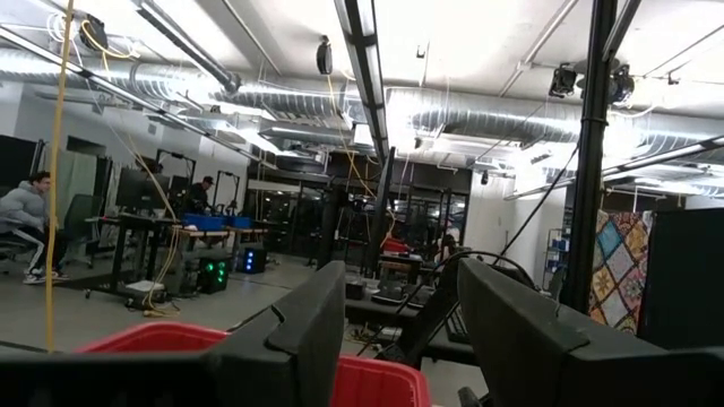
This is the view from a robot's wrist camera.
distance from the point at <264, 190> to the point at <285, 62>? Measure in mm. Estimated: 2426 millimeters.
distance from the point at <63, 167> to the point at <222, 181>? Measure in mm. Estimated: 1904 millimeters.
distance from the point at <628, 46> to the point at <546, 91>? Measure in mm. Estimated: 878 millimeters.
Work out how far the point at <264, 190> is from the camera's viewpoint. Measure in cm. I'd estimate 589.4 centimeters.
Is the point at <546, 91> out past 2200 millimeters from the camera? Yes.
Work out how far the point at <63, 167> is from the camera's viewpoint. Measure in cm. About 441.2 centimeters.
